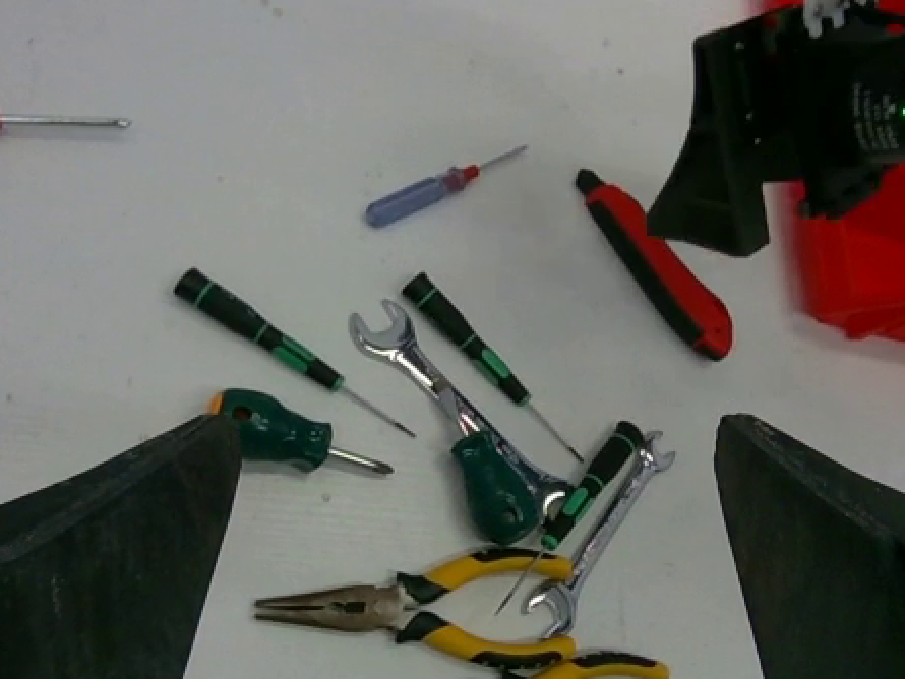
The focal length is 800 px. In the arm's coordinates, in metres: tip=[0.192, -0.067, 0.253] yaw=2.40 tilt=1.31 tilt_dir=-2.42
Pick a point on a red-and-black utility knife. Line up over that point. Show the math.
Red-and-black utility knife: pixel (688, 303)
Spot straight below the gripper: (279, 585)
Offset right in the picture ~ 0.243 m
Offset up in the picture ~ 0.190 m
Picture right, in the arm's axes = (cos(yaw), sin(yaw)) = (cos(2.40), sin(2.40)) = (-0.737, 0.675)
Picture up, in the arm's axes = (-sin(yaw), cos(yaw)) = (-0.675, -0.737)
Move = offset right * picture right + offset up * picture up = 0.243 * (-0.737, 0.675) + 0.190 * (-0.675, -0.737) = (-0.307, 0.024) m
New position = tip + move = (0.192, -0.067) + (-0.307, 0.024) = (-0.115, -0.043) m
Length of the move = sqrt((-0.307)**2 + 0.024**2) = 0.308 m
Lined up before moving (within 0.02 m)? 0.308 >= 0.02, so no
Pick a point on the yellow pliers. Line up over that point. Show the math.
Yellow pliers: pixel (363, 606)
Spot straight below the gripper: (279, 585)
Offset right in the picture ~ 0.040 m
Offset up in the picture ~ -0.010 m
Picture right, in the arm's axes = (cos(yaw), sin(yaw)) = (cos(2.40), sin(2.40)) = (-0.737, 0.675)
Picture up, in the arm's axes = (-sin(yaw), cos(yaw)) = (-0.675, -0.737)
Move = offset right * picture right + offset up * picture up = 0.040 * (-0.737, 0.675) + (-0.010) * (-0.675, -0.737) = (-0.023, 0.034) m
New position = tip + move = (0.192, -0.067) + (-0.023, 0.034) = (0.169, -0.033) m
Length of the move = sqrt((-0.023)**2 + 0.034**2) = 0.041 m
Lined up before moving (within 0.02 m)? 0.041 >= 0.02, so no
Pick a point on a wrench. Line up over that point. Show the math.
Wrench: pixel (556, 596)
Spot straight below the gripper: (279, 585)
Offset right in the picture ~ 0.148 m
Offset up in the picture ~ 0.000 m
Picture right, in the arm's axes = (cos(yaw), sin(yaw)) = (cos(2.40), sin(2.40)) = (-0.737, 0.675)
Picture up, in the arm's axes = (-sin(yaw), cos(yaw)) = (-0.675, -0.737)
Move = offset right * picture right + offset up * picture up = 0.148 * (-0.737, 0.675) + 0.000 * (-0.675, -0.737) = (-0.109, 0.100) m
New position = tip + move = (0.192, -0.067) + (-0.109, 0.100) = (0.083, 0.033) m
Length of the move = sqrt((-0.109)**2 + 0.100**2) = 0.148 m
Lined up before moving (within 0.02 m)? 0.148 >= 0.02, so no
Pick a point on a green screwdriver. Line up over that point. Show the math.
Green screwdriver: pixel (277, 434)
Spot straight below the gripper: (279, 585)
Offset right in the picture ~ -0.012 m
Offset up in the picture ~ 0.066 m
Picture right, in the arm's axes = (cos(yaw), sin(yaw)) = (cos(2.40), sin(2.40)) = (-0.737, 0.675)
Picture up, in the arm's axes = (-sin(yaw), cos(yaw)) = (-0.675, -0.737)
Move = offset right * picture right + offset up * picture up = -0.012 * (-0.737, 0.675) + 0.066 * (-0.675, -0.737) = (-0.036, -0.057) m
New position = tip + move = (0.192, -0.067) + (-0.036, -0.057) = (0.156, -0.124) m
Length of the move = sqrt((-0.036)**2 + (-0.057)**2) = 0.067 m
Lined up before moving (within 0.02 m)? 0.067 >= 0.02, so no
